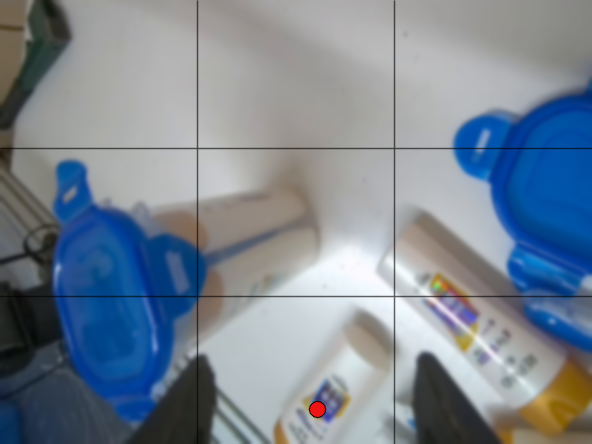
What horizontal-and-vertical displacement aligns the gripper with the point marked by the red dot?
6 mm right and 167 mm down
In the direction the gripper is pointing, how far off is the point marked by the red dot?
96 mm
